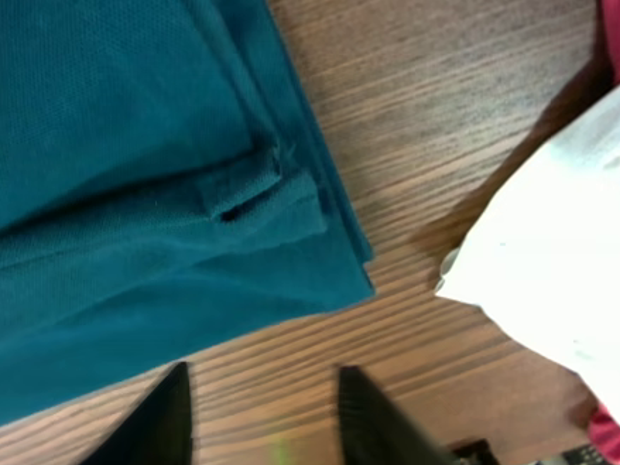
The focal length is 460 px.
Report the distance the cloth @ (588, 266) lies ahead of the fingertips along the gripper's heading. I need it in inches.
roughly 4.3 in
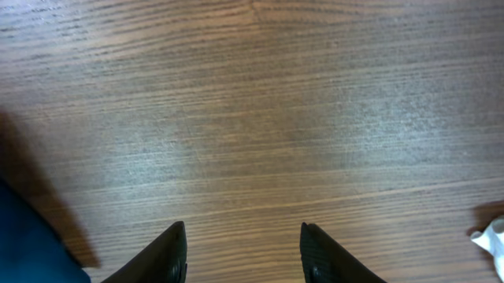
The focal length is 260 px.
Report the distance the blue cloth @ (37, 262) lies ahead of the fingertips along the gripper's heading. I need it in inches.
roughly 2.0 in
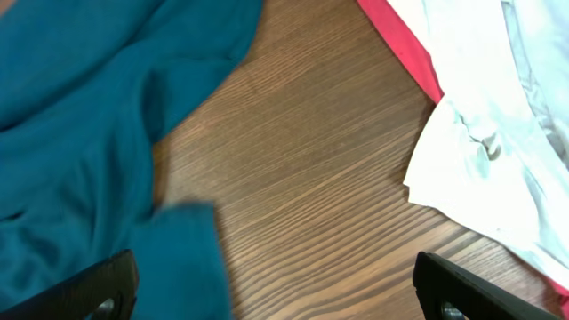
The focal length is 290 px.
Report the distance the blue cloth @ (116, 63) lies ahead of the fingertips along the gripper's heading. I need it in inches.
roughly 11.7 in
